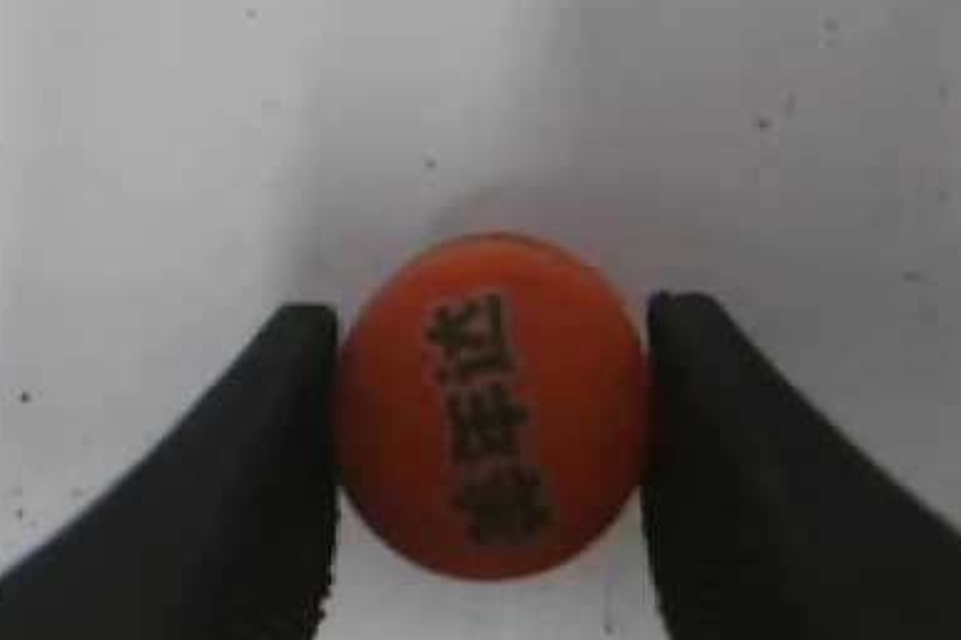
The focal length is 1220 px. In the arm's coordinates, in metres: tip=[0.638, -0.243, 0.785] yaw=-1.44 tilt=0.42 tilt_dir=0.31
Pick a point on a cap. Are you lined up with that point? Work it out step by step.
Cap: pixel (494, 439)
Where the gripper would land: (494, 398)
Error right in the picture ~ 0.001 m
Error up in the picture ~ 0.001 m
Picture right, in the arm's axes = (cos(yaw), sin(yaw)) = (cos(-1.44), sin(-1.44)) = (0.130, -0.991)
Picture up, in the arm's axes = (-sin(yaw), cos(yaw)) = (0.991, 0.130)
Move = error right * picture right + error up * picture up = 0.001 * (0.130, -0.991) + 0.001 * (0.991, 0.130) = (0.001, -0.001) m
Goal = tip + move = (0.638, -0.243) + (0.001, -0.001) = (0.639, -0.244) m
Distance to move = sqrt(0.001**2 + (-0.001)**2) = 0.001 m
Lined up (within 0.02 m)? 0.001 < 0.02, so yes
